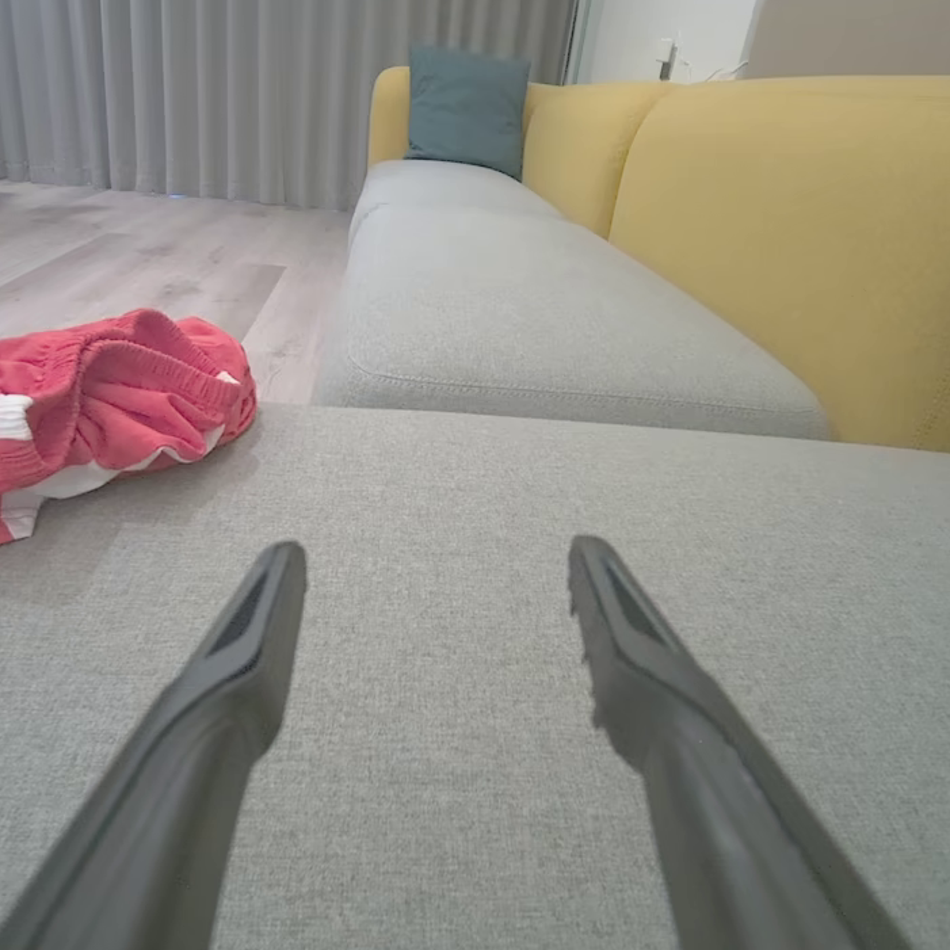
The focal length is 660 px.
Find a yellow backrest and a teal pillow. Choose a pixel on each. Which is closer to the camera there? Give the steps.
Yellow backrest: pixel (920, 256), depth: about 65.7 cm
Teal pillow: pixel (468, 106), depth: about 250.1 cm
Comparison: 65.7 < 250.1
Answer: yellow backrest
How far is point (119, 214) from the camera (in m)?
2.883
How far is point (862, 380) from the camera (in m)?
0.724
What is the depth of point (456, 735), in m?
0.235
